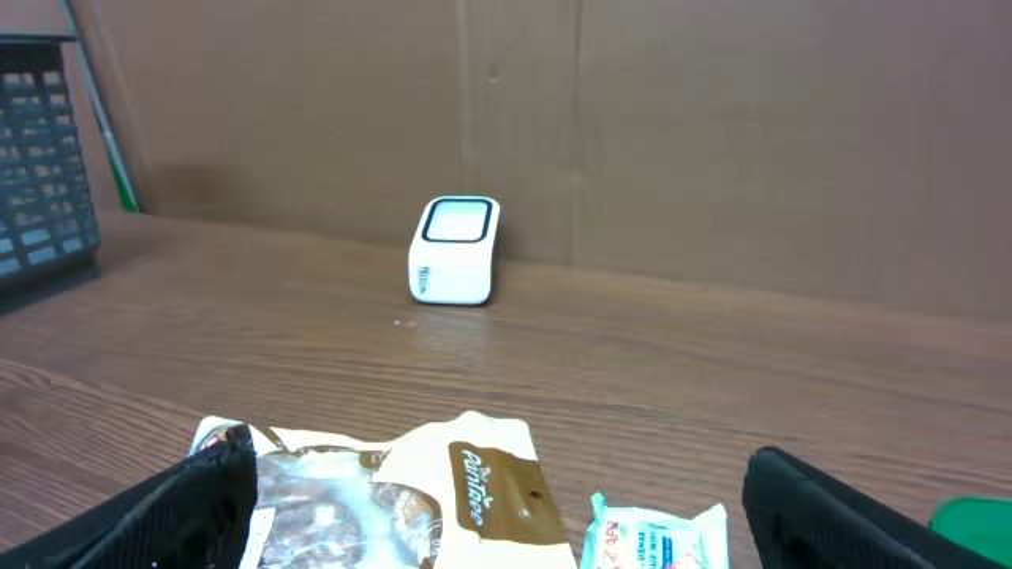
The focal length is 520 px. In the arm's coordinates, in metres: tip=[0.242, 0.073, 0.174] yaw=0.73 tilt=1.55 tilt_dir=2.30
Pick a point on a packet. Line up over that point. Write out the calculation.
Packet: at (641, 538)
Spot straight below the gripper: below the image
Gap right in the image ≈ 0.068 m
Gap up in the image ≈ 0.108 m
Image right, in the arm's axes = (cos(yaw), sin(yaw)) = (cos(0.73), sin(0.73)) = (0.745, 0.667)
Image up, in the arm's axes = (-sin(yaw), cos(yaw)) = (-0.667, 0.745)
Move = gap right × image right + gap up × image up = 0.068 × (0.745, 0.667) + 0.108 × (-0.667, 0.745) = (-0.021, 0.126) m
Target = tip + move = (0.242, 0.073) + (-0.021, 0.126) = (0.221, 0.199) m
Distance to move = √((-0.021)² + 0.126²) = 0.128 m
Lined up to begin with (within 0.02 m)? 0.128 ≥ 0.02, so no
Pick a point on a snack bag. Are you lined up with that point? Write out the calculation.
Snack bag: at (430, 500)
Spot straight below the gripper: below the image
Gap right in the image ≈ -0.042 m
Gap up in the image ≈ 0.133 m
Image right, in the arm's axes = (cos(yaw), sin(yaw)) = (cos(0.73), sin(0.73)) = (0.745, 0.667)
Image up, in the arm's axes = (-sin(yaw), cos(yaw)) = (-0.667, 0.745)
Move = gap right × image right + gap up × image up = -0.042 × (0.745, 0.667) + 0.133 × (-0.667, 0.745) = (-0.120, 0.071) m
Target = tip + move = (0.242, 0.073) + (-0.120, 0.071) = (0.122, 0.144) m
Distance to move = √((-0.120)² + 0.071²) = 0.139 m
Lined up (within 0.02 m)? 0.139 ≥ 0.02, so no
